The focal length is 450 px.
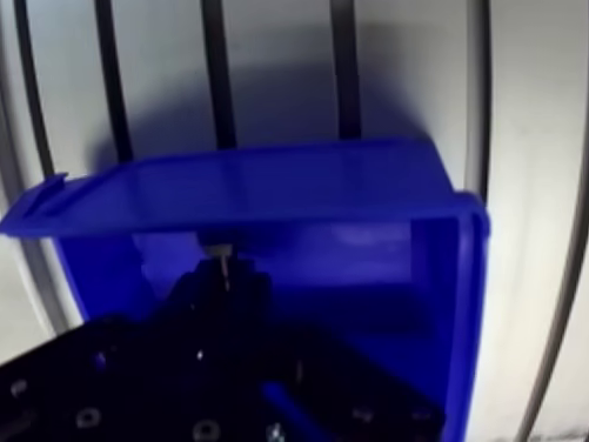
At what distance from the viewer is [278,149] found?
16.7cm

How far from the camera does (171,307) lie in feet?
0.456

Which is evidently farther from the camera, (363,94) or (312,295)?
(312,295)

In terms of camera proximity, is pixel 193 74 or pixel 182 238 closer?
pixel 193 74

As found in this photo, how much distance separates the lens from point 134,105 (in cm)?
18.0

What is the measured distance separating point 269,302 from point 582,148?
0.136 m

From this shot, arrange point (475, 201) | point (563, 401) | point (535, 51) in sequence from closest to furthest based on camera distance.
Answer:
point (475, 201) → point (535, 51) → point (563, 401)

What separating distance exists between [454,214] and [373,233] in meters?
0.086

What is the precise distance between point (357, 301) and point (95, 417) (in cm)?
13.5

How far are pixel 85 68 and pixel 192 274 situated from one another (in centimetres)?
10.4

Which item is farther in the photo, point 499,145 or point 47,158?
point 47,158

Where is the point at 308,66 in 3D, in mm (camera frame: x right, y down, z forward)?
(5, -58, 162)

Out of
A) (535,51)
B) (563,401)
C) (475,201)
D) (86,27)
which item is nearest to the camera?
(475,201)

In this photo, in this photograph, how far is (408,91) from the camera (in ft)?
0.522

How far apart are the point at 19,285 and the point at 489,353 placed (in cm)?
25.9

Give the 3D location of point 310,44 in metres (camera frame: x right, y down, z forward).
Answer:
(0.006, -0.066, 0.158)

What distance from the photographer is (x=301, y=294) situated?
0.202 meters

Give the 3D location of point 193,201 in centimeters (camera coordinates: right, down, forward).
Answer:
(-2.8, -0.6, 12.5)

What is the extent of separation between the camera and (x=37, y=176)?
0.206 metres

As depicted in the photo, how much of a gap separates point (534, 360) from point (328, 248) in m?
0.121

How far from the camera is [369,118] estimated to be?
166mm

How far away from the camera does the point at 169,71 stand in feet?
0.562

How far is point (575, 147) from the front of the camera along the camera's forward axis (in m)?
0.152
